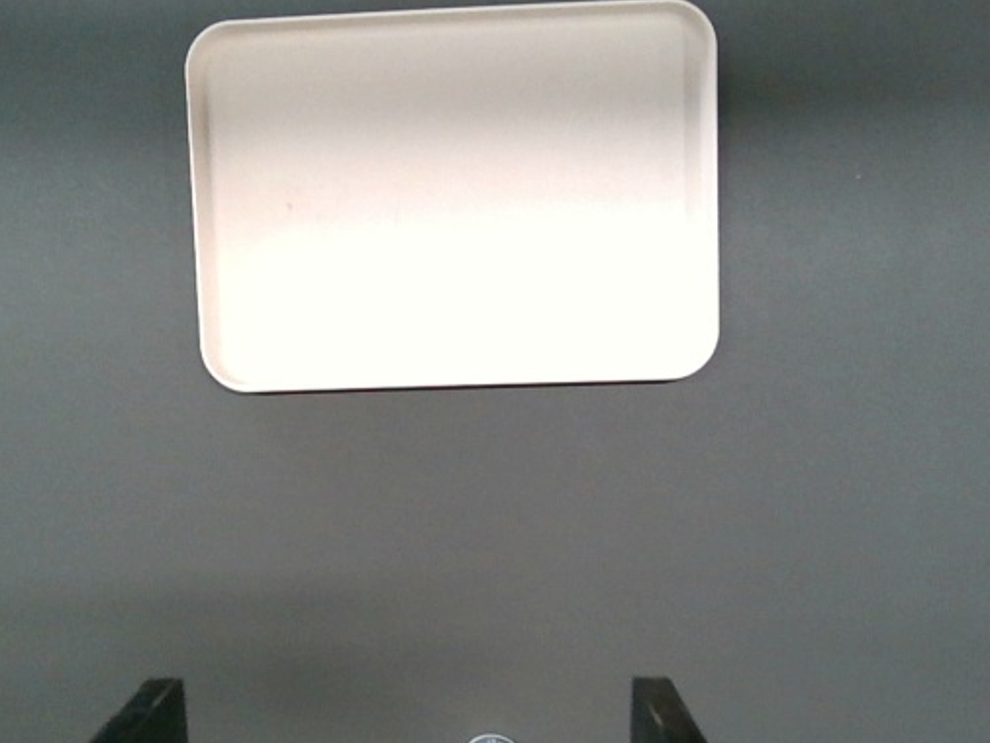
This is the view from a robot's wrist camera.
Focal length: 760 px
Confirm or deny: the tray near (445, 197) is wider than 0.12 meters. yep
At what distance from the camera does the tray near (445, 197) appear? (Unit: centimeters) 54.7 centimeters
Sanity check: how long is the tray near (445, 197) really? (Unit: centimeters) 37.8 centimeters
